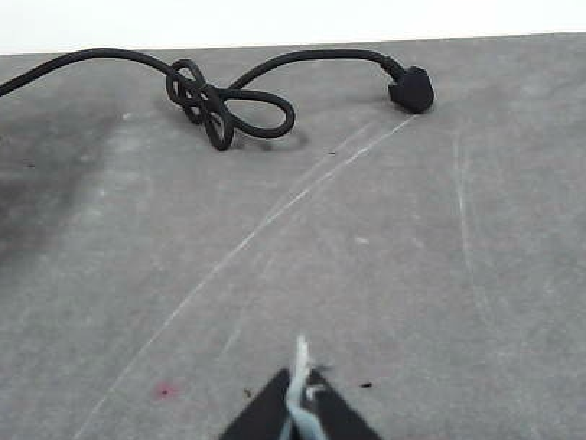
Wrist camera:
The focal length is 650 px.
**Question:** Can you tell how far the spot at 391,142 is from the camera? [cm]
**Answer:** 51.0 cm

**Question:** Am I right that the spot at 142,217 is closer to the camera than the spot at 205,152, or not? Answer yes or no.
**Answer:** yes

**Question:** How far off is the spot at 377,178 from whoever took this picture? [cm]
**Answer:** 45.9 cm

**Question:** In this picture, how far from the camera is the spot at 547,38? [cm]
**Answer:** 73.5 cm

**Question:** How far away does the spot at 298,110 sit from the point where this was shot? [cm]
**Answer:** 57.3 cm

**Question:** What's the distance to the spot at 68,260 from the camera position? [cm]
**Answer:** 37.9 cm

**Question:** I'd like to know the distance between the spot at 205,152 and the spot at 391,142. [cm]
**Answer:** 14.4 cm

